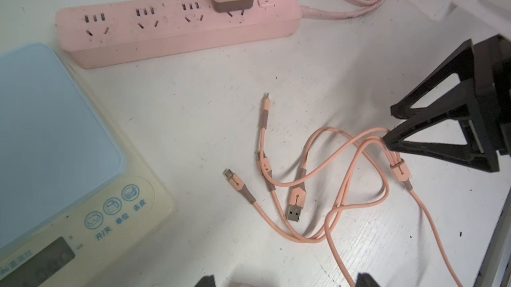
### Which way must the scale at pixel [36, 154] move to reach the strip at pixel [177, 27], left or right?
right

### Is 40 centimetres of forward travel enough to carry the fingertips beyond the point where they line up with the strip at pixel [177, 27]?
yes

### would the gripper's fingertips end up short of the scale at pixel [36, 154] after going 20 centimetres forward?
no

